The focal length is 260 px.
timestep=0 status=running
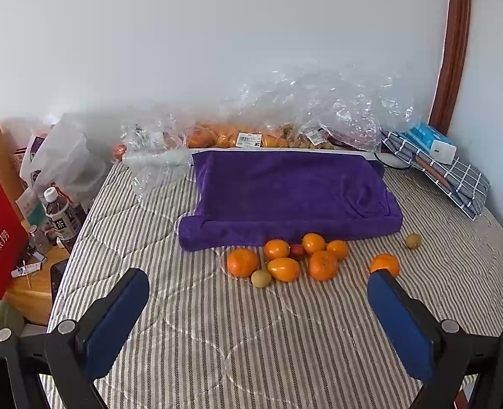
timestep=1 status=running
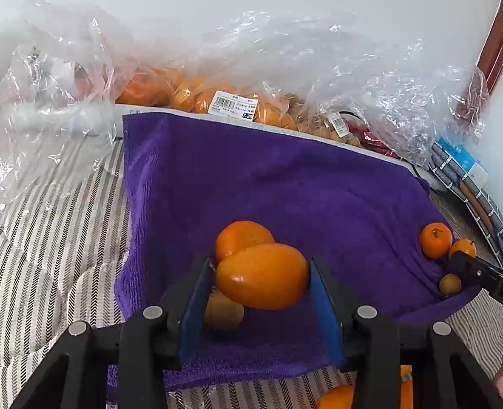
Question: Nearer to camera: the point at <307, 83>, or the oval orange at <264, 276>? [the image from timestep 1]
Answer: the oval orange at <264, 276>

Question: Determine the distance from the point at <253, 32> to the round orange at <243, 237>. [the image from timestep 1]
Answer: about 29.6 cm

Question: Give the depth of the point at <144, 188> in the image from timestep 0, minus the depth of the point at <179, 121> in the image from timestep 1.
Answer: 22.5 cm

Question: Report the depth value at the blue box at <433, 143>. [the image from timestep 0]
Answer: about 52.2 cm

